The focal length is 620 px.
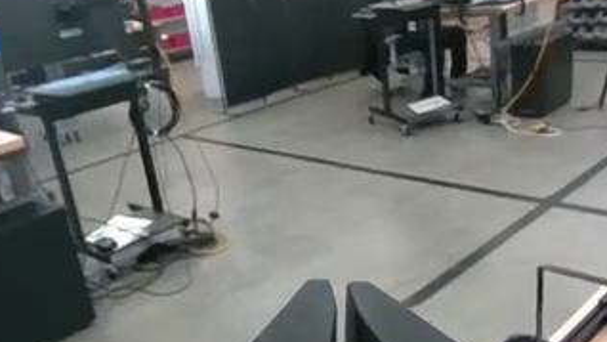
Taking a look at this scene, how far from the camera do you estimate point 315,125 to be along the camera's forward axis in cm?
539.1

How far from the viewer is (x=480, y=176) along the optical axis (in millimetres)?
3867

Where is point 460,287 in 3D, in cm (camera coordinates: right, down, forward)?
(67.7, 50.5, 267.8)

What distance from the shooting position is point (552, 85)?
4.86 meters

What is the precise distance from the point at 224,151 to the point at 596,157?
108.03 inches

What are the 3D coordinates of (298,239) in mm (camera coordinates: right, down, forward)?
(-30, 379, 3384)

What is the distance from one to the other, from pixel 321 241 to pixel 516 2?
2810 millimetres

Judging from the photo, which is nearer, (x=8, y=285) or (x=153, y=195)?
(x=8, y=285)

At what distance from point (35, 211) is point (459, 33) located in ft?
12.26

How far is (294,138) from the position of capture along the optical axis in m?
5.11

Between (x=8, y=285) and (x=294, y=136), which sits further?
(x=294, y=136)

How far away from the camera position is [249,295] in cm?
288.3

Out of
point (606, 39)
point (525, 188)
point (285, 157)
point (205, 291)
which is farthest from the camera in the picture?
point (606, 39)

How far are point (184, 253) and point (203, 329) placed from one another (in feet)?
2.79

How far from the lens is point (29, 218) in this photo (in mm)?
2601

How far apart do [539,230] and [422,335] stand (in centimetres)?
324.2

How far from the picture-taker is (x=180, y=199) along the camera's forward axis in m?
4.20

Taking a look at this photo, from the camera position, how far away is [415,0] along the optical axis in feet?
16.31

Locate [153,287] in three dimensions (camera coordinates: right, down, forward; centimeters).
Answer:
(-76.1, 59.0, 308.2)

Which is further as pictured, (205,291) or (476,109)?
(476,109)

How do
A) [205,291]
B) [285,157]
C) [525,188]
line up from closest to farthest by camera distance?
1. [205,291]
2. [525,188]
3. [285,157]

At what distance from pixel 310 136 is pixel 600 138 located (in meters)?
2.14

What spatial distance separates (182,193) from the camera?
14.036 feet
